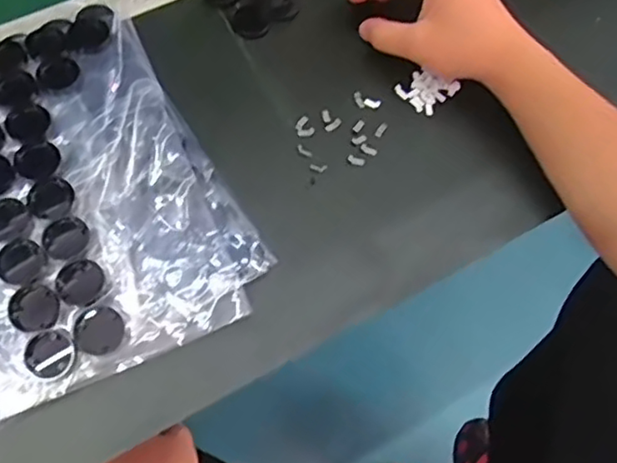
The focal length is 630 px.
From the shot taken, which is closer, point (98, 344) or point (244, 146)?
point (98, 344)

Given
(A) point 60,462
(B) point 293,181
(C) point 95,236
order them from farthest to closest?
(B) point 293,181 > (C) point 95,236 > (A) point 60,462

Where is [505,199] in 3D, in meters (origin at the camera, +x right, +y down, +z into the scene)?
(0.142, -0.023, 0.454)

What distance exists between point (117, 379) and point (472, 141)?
299 mm

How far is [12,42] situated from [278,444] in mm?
803

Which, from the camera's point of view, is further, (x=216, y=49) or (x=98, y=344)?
(x=216, y=49)

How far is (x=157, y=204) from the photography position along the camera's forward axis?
42.9 cm

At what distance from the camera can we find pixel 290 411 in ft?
3.473

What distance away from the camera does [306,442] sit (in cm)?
106.9

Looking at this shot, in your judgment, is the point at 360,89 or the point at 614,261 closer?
the point at 614,261

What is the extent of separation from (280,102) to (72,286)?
8.04 inches

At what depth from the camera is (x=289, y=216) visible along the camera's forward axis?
0.450 metres

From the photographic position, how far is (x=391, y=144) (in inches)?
18.45

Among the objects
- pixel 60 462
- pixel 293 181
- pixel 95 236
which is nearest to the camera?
pixel 60 462

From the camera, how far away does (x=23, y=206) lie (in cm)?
41.2

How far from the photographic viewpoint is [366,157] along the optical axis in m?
0.466

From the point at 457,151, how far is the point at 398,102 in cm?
6.0

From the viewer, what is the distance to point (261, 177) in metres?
0.455

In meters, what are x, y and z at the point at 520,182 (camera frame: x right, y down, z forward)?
(0.154, -0.035, 0.458)

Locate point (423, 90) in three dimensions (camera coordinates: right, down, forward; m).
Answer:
(0.089, -0.110, 0.489)

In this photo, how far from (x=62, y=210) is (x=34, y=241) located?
0.027 m

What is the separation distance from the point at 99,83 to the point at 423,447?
33.29 inches

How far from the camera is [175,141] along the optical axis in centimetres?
45.0
